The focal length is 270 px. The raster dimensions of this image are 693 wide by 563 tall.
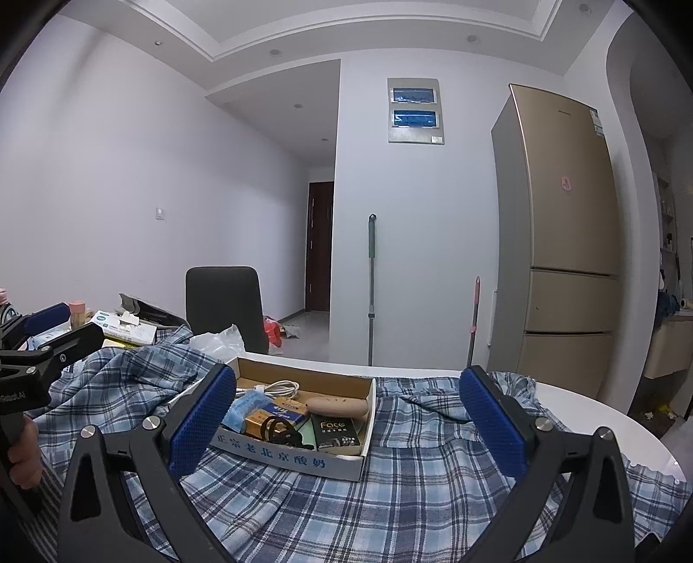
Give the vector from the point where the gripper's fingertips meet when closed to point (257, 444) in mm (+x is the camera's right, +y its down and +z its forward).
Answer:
(-91, 122, 100)

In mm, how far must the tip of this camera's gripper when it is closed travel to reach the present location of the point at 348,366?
435

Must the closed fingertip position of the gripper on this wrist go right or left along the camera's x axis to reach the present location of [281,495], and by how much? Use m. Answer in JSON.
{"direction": "left", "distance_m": 0.062}

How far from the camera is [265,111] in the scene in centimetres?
218.3

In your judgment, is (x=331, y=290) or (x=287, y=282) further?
(x=287, y=282)

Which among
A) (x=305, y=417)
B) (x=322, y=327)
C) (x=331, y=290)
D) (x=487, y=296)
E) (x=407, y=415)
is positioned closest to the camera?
(x=305, y=417)

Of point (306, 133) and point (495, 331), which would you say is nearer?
point (495, 331)

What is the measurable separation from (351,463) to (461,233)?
4.483 ft

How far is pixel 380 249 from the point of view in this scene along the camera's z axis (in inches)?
57.40

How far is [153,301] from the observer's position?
1583 mm

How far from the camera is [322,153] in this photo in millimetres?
3575

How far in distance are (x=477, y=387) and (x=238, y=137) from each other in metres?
2.99

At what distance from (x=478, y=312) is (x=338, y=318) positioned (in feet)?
2.65

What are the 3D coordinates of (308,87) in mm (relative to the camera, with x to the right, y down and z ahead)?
(-316, -1745, 1799)

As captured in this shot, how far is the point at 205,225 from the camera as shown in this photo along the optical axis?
207.6cm

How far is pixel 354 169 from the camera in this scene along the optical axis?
4.748ft

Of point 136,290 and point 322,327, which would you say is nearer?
point 136,290

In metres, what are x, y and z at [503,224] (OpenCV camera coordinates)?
(0.825, -0.336, 1.187)

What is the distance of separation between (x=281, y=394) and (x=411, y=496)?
0.24m

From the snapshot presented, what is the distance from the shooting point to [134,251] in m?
1.37

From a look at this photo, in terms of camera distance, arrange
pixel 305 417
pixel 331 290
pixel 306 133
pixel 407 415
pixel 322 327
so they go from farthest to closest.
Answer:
1. pixel 322 327
2. pixel 306 133
3. pixel 331 290
4. pixel 407 415
5. pixel 305 417

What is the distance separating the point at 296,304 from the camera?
13.667ft

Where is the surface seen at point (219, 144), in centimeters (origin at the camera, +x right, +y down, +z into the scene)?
(-119.5, -137.7, 206.4)

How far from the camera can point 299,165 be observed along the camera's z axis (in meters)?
3.83

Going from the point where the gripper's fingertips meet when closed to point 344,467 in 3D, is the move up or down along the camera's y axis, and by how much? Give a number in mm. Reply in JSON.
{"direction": "down", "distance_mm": 138}

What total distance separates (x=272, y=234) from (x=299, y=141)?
131.0 centimetres

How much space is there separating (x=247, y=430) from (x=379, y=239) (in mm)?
1299
